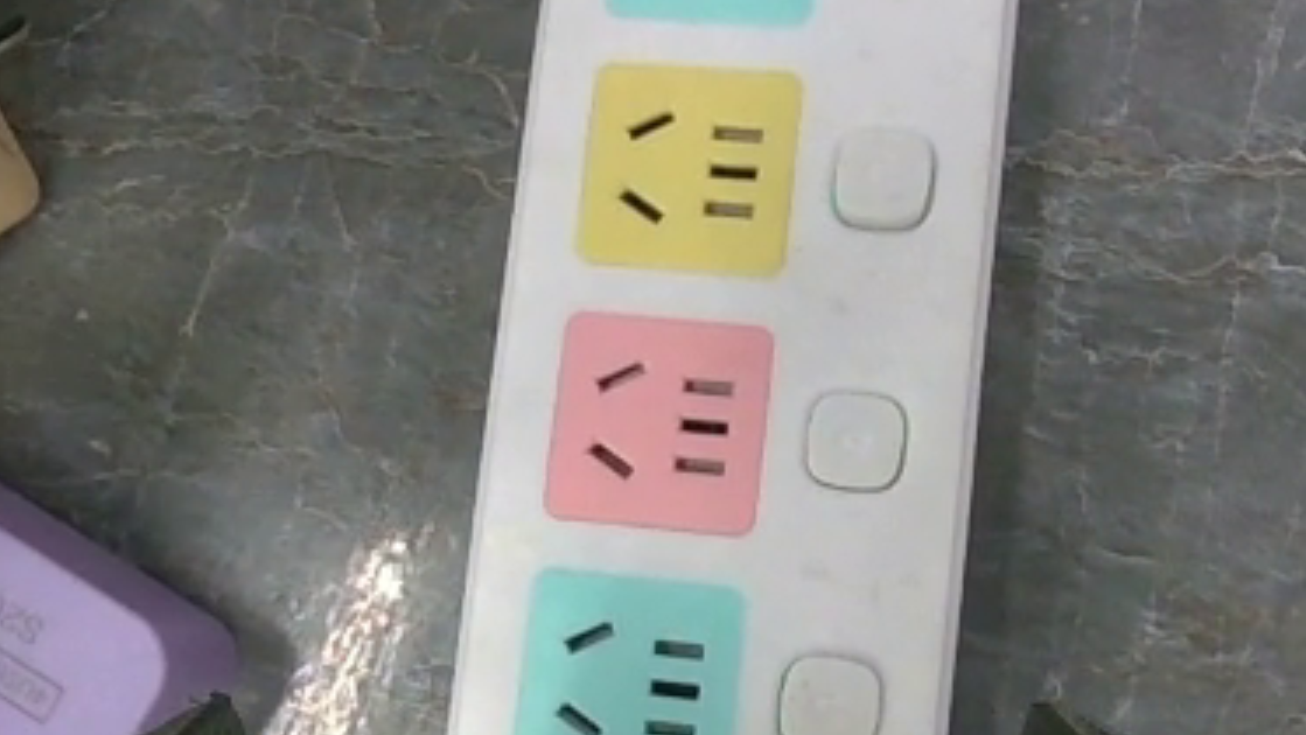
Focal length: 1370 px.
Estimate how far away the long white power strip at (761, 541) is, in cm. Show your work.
Physical size ~ 7.6 cm
Edge pixels: (476, 513), (960, 562)
Size in pixels = sqrt((960 - 476)**2 + (562 - 513)**2) = 486 px
Depth = focal length * physical size / size in pixels = 1370 * 7.6 / 486 = 21.4 cm
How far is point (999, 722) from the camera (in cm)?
23.7
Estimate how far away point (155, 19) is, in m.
0.27
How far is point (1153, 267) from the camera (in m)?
0.24
